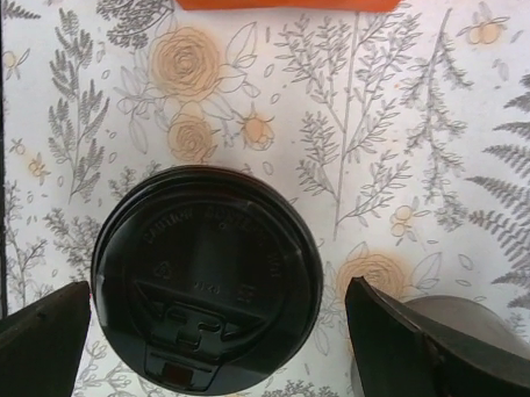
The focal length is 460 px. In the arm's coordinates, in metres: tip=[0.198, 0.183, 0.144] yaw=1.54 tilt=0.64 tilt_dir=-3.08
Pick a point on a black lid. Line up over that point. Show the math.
Black lid: pixel (207, 272)
Spot straight below the gripper: (219, 285)
Offset right in the image: about -0.004 m
Offset up in the image: about 0.005 m
Image right, in the arm's axes = (cos(yaw), sin(yaw)) = (cos(1.54), sin(1.54)) = (0.031, 1.000)
Image up, in the arm's axes = (-sin(yaw), cos(yaw)) = (-1.000, 0.031)
Move = offset right * image right + offset up * image up = -0.004 * (0.031, 1.000) + 0.005 * (-1.000, 0.031) = (-0.005, -0.004) m
Goal = tip + move = (0.198, 0.183) + (-0.005, -0.004) = (0.193, 0.179) m
Length of the move = sqrt((-0.005)^2 + (-0.004)^2) = 0.006 m
Lined up before the move (within 0.02 m)? 0.006 < 0.02, so yes
